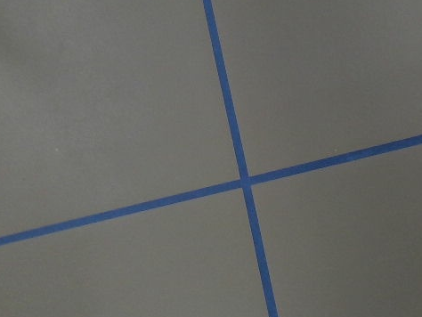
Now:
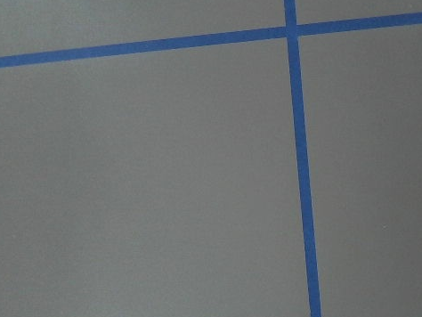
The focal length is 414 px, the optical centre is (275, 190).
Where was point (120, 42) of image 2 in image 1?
[114, 208]
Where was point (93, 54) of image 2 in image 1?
[94, 220]
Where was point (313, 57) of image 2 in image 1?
[265, 200]
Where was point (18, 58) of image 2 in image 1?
[37, 230]
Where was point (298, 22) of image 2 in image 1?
[250, 175]
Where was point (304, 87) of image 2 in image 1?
[261, 225]
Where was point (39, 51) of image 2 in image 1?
[53, 223]
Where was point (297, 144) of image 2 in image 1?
[262, 272]
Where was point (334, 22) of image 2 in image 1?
[277, 171]
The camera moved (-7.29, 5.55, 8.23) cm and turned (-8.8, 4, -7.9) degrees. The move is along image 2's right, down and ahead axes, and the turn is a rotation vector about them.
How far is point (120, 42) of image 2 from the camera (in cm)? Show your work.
In image 1: (114, 208)
Lens distortion: small
Without the rotation = (114, 208) rotated by (8.8, -4, 7.9) degrees = (82, 119)
Parallax in y = 119 − 42 = 77 px
Pixels from centre = 119 − 190 = -71 px
Depth = (focal length × move down − pixels from centre × move ahead) ÷ parallax = (414 × 5.55 − (-71) × 8.23) ÷ 77 = (2297.7 − (-584.33)) ÷ 77 = 2882.03 ÷ 77 = 37.4 cm
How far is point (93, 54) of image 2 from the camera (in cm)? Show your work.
In image 1: (94, 220)
Lens distortion: small
Without the rotation = (94, 220) rotated by (8.8, -4, 7.9) degrees = (59, 128)
Parallax in y = 128 − 54 = 74 px
Pixels from centre = 128 − 190 = -62 px
Depth = (focal length × move down − pixels from centre × move ahead) ÷ parallax = (414 × 5.55 − (-62) × 8.23) ÷ 74 = (2297.7 − (-510.26)) ÷ 74 = 2807.96 ÷ 74 = 37.9 cm
